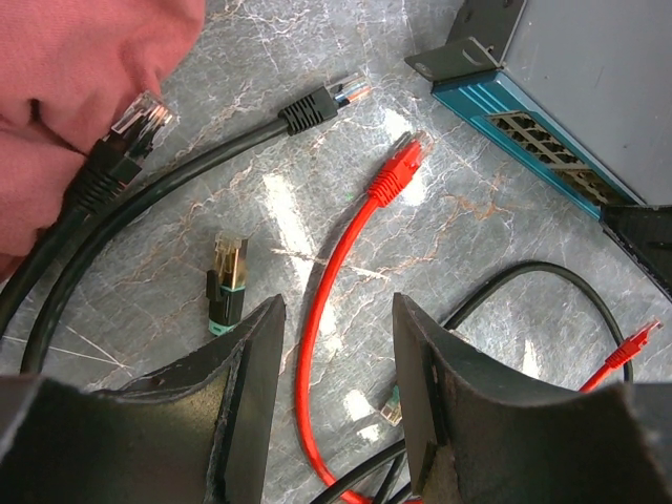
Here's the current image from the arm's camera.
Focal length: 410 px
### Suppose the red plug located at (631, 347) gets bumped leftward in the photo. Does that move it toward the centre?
Yes.

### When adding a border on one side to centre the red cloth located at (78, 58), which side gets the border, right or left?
Left.

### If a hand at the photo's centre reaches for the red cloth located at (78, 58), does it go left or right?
Left.

